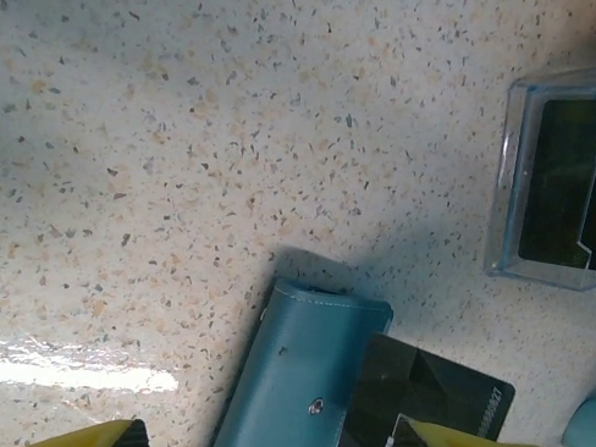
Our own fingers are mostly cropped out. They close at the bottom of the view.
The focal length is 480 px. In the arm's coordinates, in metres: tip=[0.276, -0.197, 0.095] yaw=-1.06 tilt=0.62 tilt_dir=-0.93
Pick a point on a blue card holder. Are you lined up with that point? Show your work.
Blue card holder: pixel (279, 435)
Spot straight below the gripper: (124, 292)
Error right in the image ~ 0.051 m
Error up in the image ~ -0.072 m
Image right, in the arm's axes = (cos(yaw), sin(yaw)) = (cos(-1.06), sin(-1.06)) = (0.489, -0.872)
Image up, in the arm's axes = (-sin(yaw), cos(yaw)) = (0.872, 0.489)
Move = error right * image right + error up * image up = 0.051 * (0.489, -0.872) + (-0.072) * (0.872, 0.489) = (-0.038, -0.080) m
Goal = tip + move = (0.276, -0.197) + (-0.038, -0.080) = (0.238, -0.277) m
Distance to move = sqrt((-0.038)**2 + (-0.080)**2) = 0.089 m
Lined up (within 0.02 m)? 0.089 >= 0.02, so no
